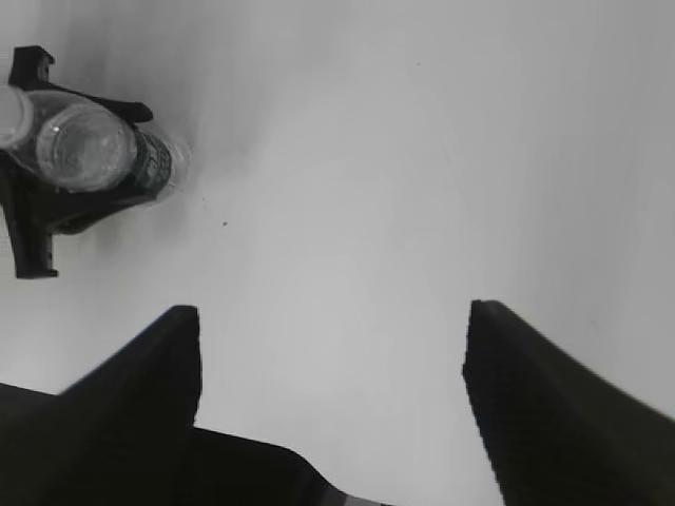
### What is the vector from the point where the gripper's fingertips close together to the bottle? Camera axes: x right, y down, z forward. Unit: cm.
(-15.2, -7.9, 16.9)

